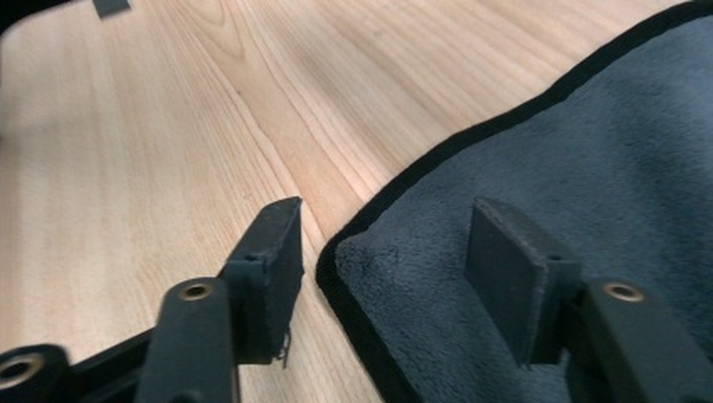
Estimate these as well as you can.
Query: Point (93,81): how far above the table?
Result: Its height is 0.000 m.
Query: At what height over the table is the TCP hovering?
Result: I'd estimate 0.020 m.
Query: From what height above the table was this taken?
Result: The camera is at 0.119 m.
